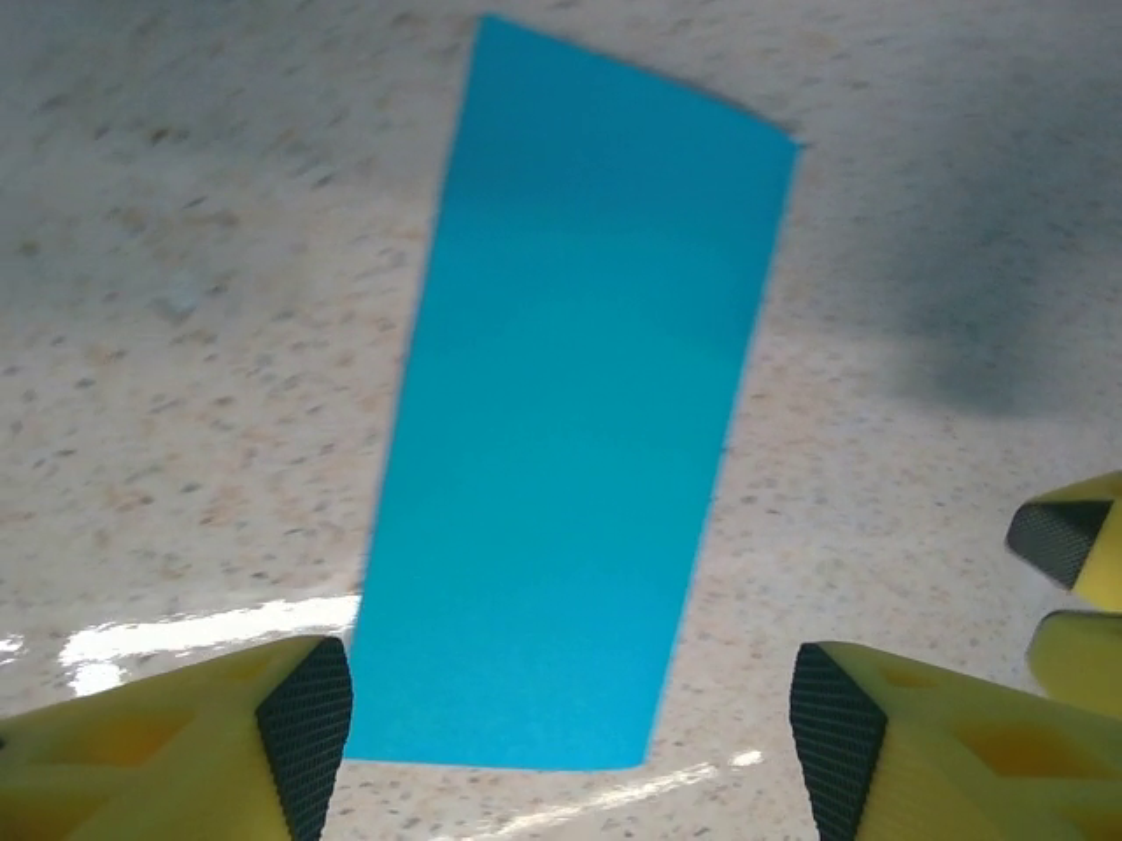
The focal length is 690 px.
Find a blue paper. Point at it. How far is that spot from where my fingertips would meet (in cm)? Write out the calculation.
Where the fingertips would meet: pixel (570, 670), depth ≈ 9.3 cm
Blue paper: pixel (614, 202), depth ≈ 17.7 cm
Forward = object depth − fingertip depth = 17.7 − 9.3 = 8.4 cm
Right of the fingertips ≈ 1.3 cm
Down from the fingertips ≈ -9.1 cm
Total distance = √(forward² + right² + down²) = √(8.4² + 1.3² + (-9.1)²) = 12.5 cm
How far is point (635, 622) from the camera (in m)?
0.21
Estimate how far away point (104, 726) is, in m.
0.07
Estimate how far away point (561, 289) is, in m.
0.18
